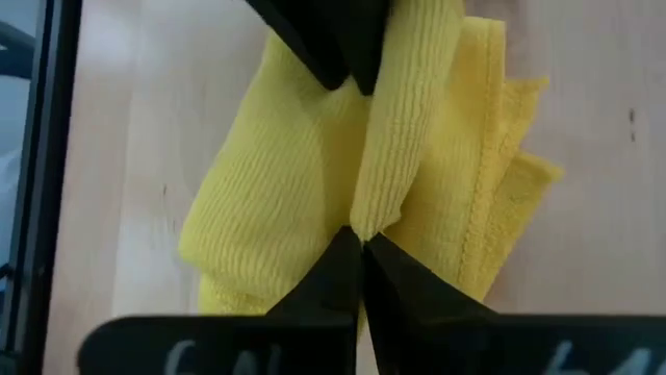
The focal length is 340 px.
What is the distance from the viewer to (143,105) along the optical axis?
177mm

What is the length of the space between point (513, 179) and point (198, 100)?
14.4cm

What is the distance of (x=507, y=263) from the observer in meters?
0.122

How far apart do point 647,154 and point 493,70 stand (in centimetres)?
5.9

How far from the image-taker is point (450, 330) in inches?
1.83

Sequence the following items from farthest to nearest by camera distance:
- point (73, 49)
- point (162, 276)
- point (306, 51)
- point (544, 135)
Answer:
point (73, 49) > point (162, 276) > point (544, 135) > point (306, 51)

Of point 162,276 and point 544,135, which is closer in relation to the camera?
point 544,135

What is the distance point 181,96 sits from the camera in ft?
0.558

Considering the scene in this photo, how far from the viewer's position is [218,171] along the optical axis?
10.9 cm

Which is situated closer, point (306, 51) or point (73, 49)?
point (306, 51)

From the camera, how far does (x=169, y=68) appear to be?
0.569 feet

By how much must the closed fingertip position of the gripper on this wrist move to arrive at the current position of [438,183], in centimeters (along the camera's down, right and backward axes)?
(-2.0, 2.4, 0.0)

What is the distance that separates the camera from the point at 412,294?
0.064 meters

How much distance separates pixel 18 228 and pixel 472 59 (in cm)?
24.6

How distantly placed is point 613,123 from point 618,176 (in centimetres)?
1.8

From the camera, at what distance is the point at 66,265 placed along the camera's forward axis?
0.617 feet

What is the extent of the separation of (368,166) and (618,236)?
91 mm

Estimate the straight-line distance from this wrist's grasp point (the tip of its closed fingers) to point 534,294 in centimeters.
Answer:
6.5

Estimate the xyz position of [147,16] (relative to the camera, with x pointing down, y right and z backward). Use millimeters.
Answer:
(-92, -99, -180)

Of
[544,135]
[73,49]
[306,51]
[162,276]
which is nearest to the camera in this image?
[306,51]

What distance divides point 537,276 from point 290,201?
91mm

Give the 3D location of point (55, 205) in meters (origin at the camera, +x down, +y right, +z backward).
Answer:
(0.010, -0.159, -0.193)

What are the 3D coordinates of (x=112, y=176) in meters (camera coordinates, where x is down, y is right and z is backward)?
(-0.006, -0.118, -0.181)

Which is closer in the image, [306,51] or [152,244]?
[306,51]

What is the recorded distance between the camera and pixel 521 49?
125 millimetres

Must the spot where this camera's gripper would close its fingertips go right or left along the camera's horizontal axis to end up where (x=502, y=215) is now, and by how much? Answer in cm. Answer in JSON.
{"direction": "right", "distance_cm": 4.7}

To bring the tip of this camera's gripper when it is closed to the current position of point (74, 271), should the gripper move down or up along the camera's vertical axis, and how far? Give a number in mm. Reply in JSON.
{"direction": "down", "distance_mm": 28}
